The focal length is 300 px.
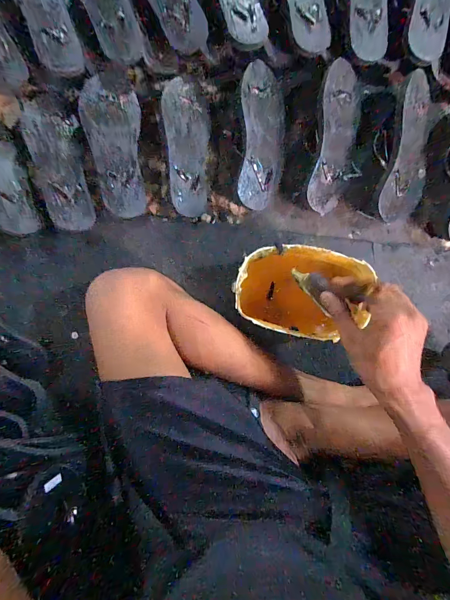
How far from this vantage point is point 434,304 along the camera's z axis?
49.9 cm

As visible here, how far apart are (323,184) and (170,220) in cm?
26.8

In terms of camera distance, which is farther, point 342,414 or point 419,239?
point 419,239

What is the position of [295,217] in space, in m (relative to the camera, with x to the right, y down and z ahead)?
(0.125, -0.147, 0.528)

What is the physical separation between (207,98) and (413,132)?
0.35m

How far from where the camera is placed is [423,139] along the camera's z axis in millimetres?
502

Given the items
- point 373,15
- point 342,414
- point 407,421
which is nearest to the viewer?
point 407,421

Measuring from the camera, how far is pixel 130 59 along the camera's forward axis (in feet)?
1.64

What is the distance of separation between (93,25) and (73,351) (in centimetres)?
54.6

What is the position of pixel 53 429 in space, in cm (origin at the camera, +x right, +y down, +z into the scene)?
(-26.7, 20.1, 46.1)

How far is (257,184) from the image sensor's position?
0.50m

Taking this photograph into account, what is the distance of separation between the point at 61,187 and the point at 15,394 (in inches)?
13.42

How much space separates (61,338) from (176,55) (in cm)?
53.1

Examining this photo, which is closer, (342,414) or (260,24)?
(342,414)

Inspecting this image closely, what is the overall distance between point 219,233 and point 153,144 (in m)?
0.19

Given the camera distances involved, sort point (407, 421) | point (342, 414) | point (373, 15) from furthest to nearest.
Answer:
point (373, 15) > point (342, 414) > point (407, 421)

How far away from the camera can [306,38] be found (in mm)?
494

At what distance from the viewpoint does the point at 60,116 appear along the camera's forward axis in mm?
512

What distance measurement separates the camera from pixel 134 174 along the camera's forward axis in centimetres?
51.3

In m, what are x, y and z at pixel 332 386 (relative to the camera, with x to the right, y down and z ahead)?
(0.169, 0.136, 0.466)

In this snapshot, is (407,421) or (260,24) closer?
(407,421)

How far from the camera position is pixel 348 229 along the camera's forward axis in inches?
20.64

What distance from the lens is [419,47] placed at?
1.630 ft
